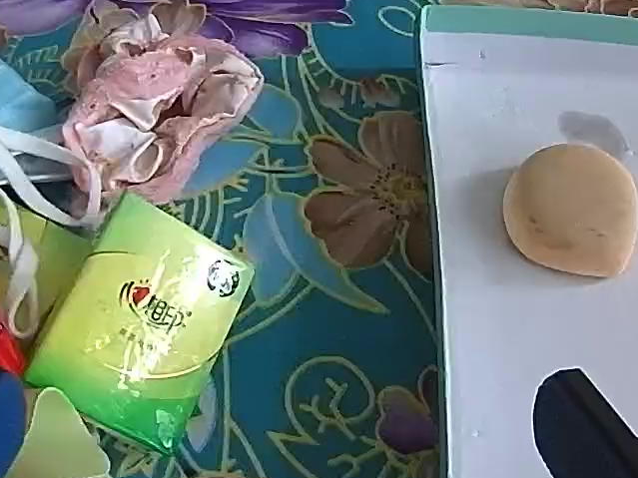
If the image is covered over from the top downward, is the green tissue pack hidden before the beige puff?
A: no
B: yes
A
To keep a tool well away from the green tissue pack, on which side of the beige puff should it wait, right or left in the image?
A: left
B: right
B
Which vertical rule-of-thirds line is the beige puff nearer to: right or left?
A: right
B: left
A
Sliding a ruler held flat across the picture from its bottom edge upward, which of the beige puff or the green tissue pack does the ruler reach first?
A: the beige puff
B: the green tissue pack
B
